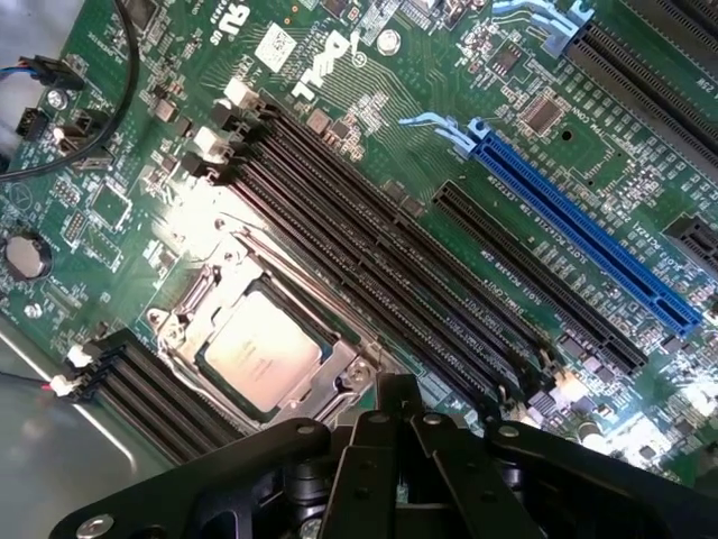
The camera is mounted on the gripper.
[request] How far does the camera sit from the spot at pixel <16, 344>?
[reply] 21.6 centimetres.
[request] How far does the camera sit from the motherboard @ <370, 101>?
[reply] 15.6 centimetres.
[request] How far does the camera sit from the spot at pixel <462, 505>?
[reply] 7.5 centimetres.
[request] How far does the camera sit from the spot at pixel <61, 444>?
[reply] 19.7 centimetres.
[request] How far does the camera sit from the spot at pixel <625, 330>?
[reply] 15.3 centimetres.
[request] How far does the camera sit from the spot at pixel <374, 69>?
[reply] 15.3 centimetres.
